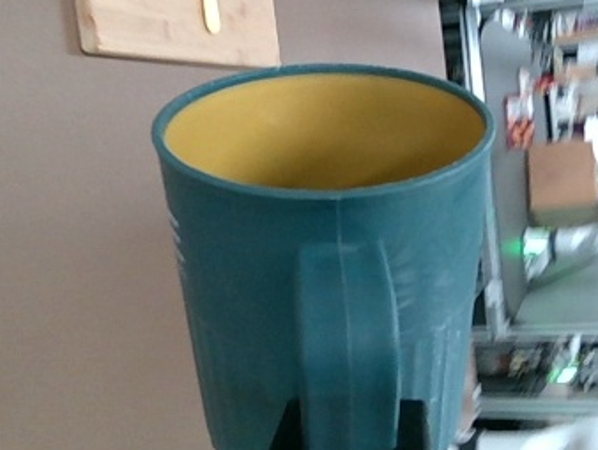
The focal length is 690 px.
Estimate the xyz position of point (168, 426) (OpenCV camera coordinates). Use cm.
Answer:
(-11.7, 18.3, 66.6)

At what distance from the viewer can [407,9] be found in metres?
1.479

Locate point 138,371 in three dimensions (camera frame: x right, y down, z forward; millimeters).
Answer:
(-137, 126, 633)

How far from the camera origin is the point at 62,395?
553 mm

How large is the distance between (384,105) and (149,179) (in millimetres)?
488

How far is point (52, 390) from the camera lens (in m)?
0.544

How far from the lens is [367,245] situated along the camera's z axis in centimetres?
13.2

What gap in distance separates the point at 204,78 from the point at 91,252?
246 mm

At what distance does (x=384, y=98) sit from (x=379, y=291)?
0.274ft

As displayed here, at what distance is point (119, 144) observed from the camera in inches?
24.43

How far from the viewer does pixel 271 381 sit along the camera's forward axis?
6.01 inches

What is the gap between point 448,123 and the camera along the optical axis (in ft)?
0.593

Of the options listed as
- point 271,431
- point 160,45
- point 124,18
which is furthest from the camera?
point 160,45

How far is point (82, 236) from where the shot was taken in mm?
576

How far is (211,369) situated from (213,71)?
626mm

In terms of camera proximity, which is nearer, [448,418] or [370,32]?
[448,418]

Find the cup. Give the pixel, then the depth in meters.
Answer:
[322,259], 0.130 meters

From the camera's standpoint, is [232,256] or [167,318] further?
[167,318]
